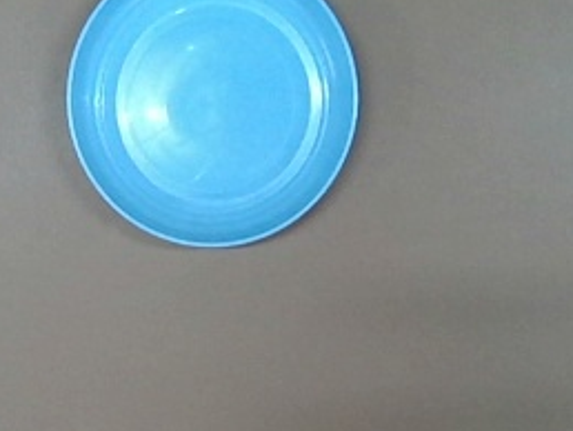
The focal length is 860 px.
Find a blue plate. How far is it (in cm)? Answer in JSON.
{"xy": [214, 94], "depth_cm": 60.9}
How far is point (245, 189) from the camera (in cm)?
62.0
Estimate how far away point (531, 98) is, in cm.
61.2
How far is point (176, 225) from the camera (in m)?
0.61
